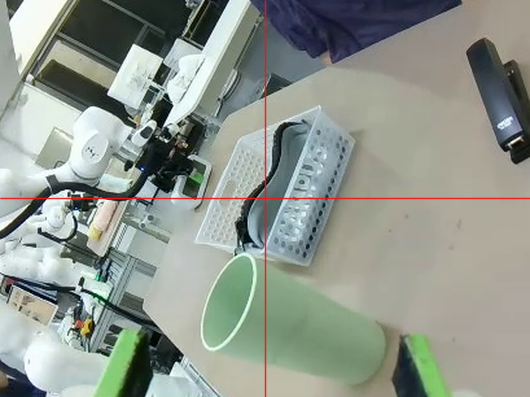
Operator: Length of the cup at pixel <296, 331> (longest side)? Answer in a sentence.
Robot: It's about 17.3 cm long.
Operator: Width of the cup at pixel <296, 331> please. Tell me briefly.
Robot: 7.4 cm or so.
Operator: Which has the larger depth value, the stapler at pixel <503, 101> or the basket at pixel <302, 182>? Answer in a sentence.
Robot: The basket is deeper.
